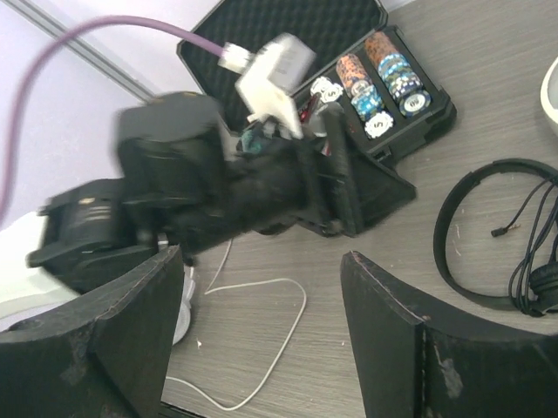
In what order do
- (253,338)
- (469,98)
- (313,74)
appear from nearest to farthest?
(469,98) → (253,338) → (313,74)

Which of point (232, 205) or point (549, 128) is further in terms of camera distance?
point (549, 128)

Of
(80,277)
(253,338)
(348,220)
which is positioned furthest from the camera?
(253,338)

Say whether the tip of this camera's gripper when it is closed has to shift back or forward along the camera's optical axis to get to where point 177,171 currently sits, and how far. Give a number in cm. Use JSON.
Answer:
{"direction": "forward", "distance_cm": 7.6}

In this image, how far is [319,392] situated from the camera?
0.453 metres

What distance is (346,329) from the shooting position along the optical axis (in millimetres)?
467

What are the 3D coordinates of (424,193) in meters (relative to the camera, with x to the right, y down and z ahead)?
(0.183, -0.019, 0.482)

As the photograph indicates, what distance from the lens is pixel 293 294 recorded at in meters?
0.541

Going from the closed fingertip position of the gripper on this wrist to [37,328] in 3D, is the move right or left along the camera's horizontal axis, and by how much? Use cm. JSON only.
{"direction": "left", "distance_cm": 3.9}

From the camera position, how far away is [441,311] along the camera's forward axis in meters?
0.086

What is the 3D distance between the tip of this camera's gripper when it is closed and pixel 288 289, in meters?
0.415

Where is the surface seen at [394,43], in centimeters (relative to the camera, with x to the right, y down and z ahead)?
(16.6, -23.8, 54.8)

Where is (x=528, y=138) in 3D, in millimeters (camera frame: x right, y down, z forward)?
(281, -79, 430)

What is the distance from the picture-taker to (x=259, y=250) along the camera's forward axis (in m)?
0.624

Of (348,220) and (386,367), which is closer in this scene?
(386,367)

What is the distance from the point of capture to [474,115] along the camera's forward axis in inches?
19.07

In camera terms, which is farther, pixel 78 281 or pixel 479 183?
pixel 479 183

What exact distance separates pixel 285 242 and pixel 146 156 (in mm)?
397

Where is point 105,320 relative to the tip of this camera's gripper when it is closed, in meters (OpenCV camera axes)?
(-0.029, 0.004, -0.071)

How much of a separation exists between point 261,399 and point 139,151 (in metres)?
0.408

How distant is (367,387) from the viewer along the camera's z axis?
112 millimetres

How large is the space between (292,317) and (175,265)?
41.6 centimetres

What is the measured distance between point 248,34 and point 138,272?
64.7 cm

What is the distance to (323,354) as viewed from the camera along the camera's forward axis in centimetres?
47.2

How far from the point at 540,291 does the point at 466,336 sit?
321mm

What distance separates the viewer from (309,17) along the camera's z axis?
63.7 cm

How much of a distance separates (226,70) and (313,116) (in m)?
0.223
